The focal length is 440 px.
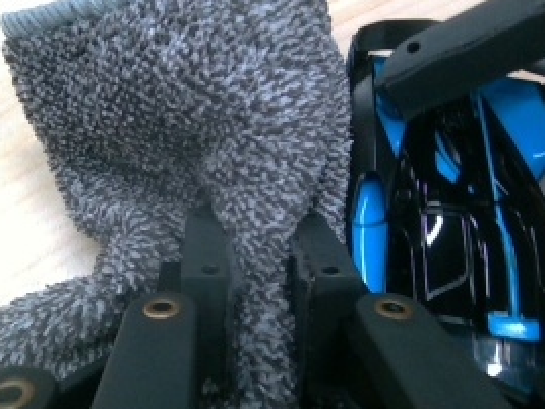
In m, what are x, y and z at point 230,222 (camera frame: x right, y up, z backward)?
(-0.008, -0.003, -0.078)

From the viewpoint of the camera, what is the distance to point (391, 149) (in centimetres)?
12.2

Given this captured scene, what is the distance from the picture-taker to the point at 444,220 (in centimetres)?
11.0

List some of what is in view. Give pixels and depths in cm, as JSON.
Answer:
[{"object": "grey terry cloth", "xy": [186, 151], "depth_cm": 8.5}]

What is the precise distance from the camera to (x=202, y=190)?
8.7 cm

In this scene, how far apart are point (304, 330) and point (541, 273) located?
0.215 ft

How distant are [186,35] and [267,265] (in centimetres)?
4.2

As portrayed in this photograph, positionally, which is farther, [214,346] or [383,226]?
[383,226]

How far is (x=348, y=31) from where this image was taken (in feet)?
0.581

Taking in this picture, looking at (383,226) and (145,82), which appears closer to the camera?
(145,82)

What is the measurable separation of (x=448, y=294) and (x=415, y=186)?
0.092 ft

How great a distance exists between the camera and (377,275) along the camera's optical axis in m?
0.110

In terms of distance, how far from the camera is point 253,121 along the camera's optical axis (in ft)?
0.248

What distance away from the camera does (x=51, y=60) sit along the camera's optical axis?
83 mm

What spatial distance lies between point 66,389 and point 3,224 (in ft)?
0.250

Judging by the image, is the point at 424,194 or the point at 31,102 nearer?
the point at 31,102

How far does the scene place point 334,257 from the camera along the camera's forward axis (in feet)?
0.251

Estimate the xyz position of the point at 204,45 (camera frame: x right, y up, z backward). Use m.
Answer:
(-0.012, 0.027, -0.075)
